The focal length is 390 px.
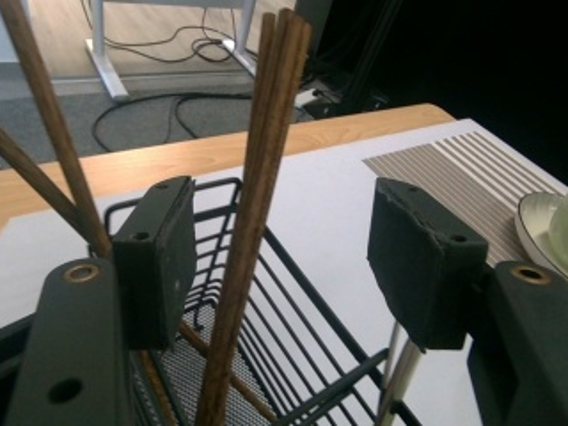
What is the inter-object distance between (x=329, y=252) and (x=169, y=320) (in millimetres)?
300

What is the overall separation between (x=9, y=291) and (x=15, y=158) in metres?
0.176

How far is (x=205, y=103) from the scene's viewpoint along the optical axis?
169.8cm

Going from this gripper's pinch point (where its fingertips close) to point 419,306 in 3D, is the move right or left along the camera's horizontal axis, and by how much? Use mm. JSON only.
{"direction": "right", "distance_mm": 28}

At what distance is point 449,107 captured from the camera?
1565 mm

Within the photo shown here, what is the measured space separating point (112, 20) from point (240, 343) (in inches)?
89.45

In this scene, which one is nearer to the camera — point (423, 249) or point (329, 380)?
point (423, 249)

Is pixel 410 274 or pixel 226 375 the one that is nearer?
pixel 410 274

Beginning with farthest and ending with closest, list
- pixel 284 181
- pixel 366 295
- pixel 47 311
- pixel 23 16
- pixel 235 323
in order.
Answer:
1. pixel 284 181
2. pixel 366 295
3. pixel 235 323
4. pixel 23 16
5. pixel 47 311

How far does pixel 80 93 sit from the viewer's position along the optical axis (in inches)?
59.17

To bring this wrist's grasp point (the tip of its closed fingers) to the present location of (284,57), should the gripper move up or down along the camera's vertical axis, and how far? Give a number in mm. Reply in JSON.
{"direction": "up", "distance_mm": 80}

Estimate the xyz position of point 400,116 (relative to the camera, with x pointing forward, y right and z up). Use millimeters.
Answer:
(664, 196, 164)

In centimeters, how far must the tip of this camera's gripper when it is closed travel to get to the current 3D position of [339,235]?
28.6

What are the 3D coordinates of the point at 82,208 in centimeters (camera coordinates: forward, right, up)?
(13.8, -7.5, 0.2)

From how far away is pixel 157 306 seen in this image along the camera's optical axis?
0.253 feet

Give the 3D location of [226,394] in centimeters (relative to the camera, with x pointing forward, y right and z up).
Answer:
(18.2, -2.8, -8.7)

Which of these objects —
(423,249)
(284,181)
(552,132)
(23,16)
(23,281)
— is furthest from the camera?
(552,132)

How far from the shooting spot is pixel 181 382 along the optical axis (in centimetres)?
25.0

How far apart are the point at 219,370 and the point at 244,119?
159.8 centimetres

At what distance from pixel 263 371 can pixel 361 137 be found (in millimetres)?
407

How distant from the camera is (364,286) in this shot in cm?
35.6

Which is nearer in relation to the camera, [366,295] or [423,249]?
[423,249]

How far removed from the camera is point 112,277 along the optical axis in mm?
70

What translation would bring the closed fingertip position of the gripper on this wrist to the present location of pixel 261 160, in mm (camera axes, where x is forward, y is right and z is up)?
(65, -13, 32)

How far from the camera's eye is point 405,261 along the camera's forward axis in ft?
0.304

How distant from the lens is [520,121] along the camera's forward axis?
1.334 meters

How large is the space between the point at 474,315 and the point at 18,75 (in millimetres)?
1782
